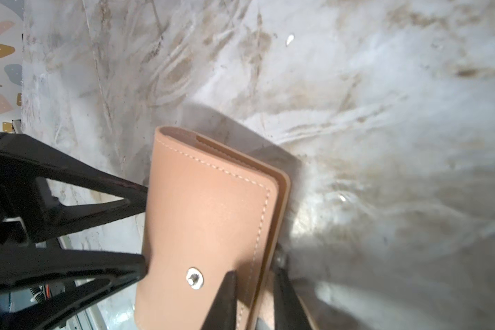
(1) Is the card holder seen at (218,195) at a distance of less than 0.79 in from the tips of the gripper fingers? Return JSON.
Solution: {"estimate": false}
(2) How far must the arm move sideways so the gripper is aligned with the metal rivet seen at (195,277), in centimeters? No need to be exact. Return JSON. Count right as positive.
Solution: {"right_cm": -3}
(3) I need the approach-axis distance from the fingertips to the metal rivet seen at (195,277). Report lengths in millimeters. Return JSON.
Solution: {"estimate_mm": 7}
